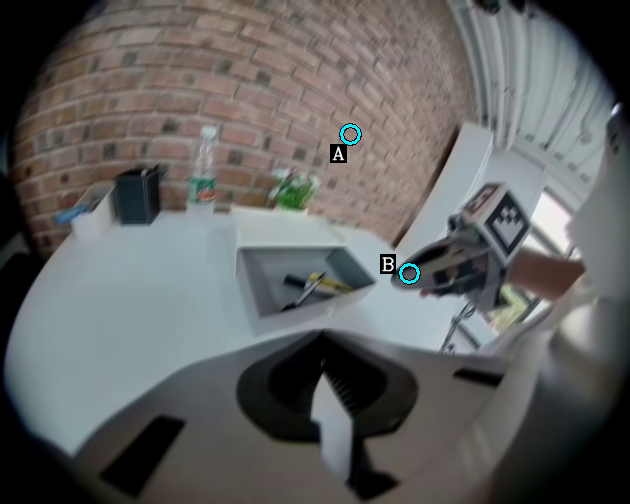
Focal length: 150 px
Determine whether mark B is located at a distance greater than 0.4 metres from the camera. nope
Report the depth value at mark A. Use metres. ~0.468 metres
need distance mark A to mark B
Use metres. ~0.563 metres
